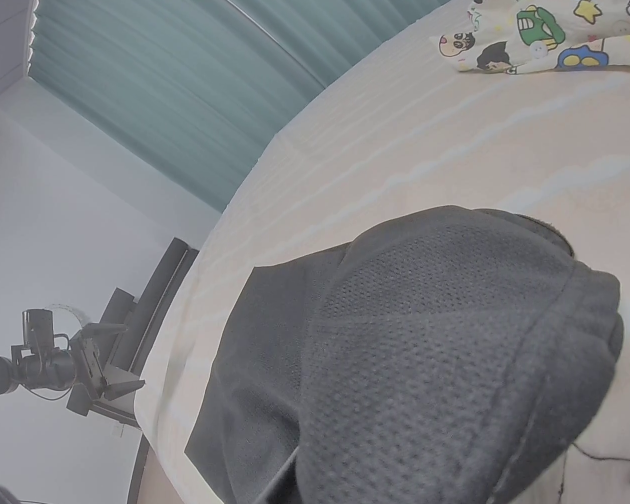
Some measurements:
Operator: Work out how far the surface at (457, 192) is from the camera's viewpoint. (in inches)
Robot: approximately 6.0 in
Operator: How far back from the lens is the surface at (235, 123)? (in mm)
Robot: approximately 1768 mm
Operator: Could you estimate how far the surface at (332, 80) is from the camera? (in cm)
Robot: approximately 139.8 cm
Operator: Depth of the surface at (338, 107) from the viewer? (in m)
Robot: approximately 0.606 m
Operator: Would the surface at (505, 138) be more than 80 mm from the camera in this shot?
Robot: yes
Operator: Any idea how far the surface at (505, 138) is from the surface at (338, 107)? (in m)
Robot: approximately 0.544 m
